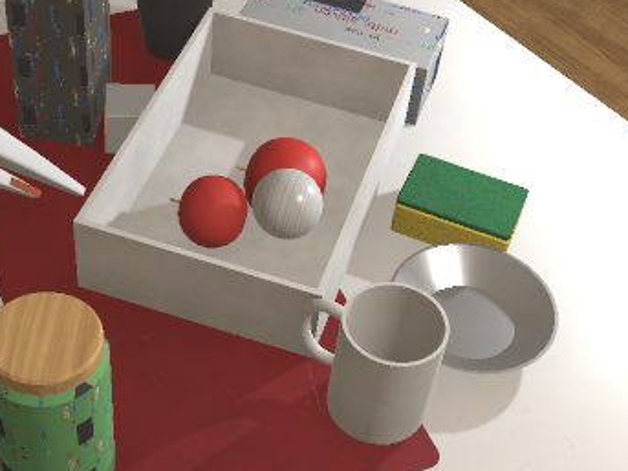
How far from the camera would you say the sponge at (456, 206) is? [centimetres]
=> 100.4cm
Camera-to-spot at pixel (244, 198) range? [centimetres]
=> 97.0cm
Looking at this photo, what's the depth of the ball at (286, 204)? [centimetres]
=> 91.2cm
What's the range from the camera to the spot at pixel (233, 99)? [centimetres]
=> 112.6cm
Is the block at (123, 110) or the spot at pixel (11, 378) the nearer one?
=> The spot at pixel (11, 378)
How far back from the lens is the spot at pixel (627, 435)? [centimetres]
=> 90.5cm
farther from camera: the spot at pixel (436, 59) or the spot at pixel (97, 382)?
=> The spot at pixel (436, 59)
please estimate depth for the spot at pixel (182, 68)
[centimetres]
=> 105.0cm
